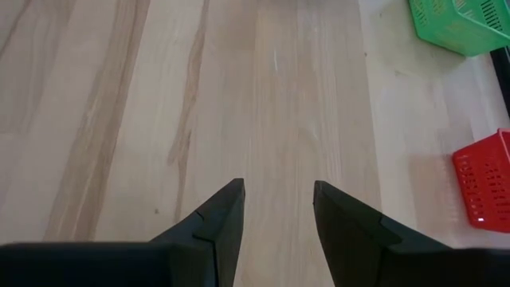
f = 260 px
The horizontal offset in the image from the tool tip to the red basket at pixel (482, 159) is 9.3 inches to the right.
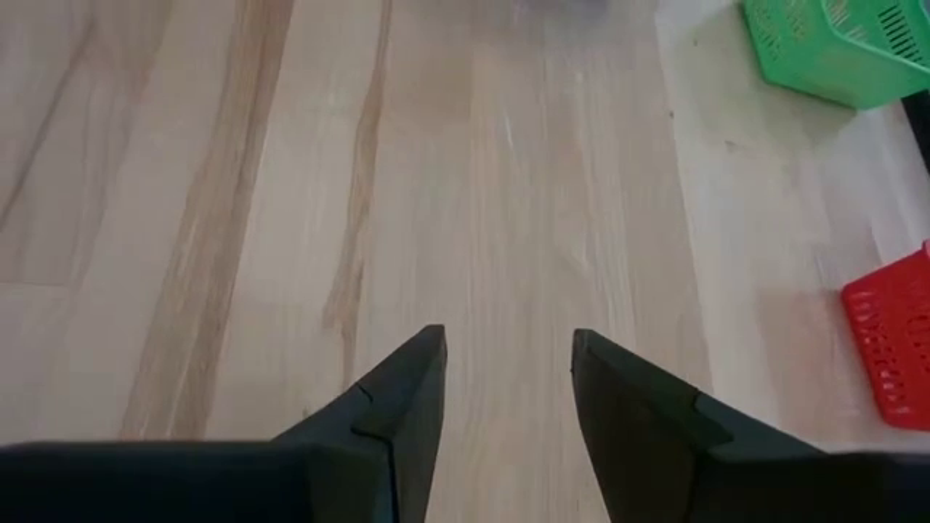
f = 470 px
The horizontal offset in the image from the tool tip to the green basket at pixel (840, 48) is 9.7 inches to the right.
